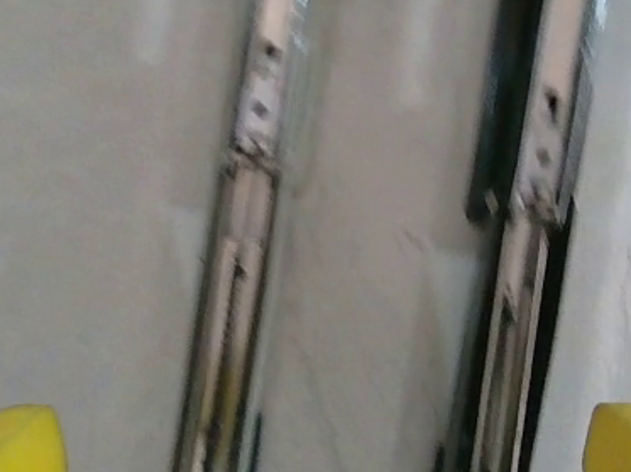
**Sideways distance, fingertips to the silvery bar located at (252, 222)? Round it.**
The left-right offset of the silvery bar located at (252, 222) with respect to the end effector is 2 cm left.

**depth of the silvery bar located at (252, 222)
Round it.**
The image puts the silvery bar located at (252, 222) at a depth of 20 cm.

